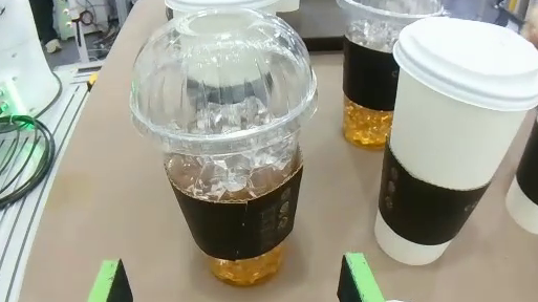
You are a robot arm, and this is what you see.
How broad is the iced coffee cup at (223,85), in cm? Reply in plain English.
Around 8.0 cm, I'd say.
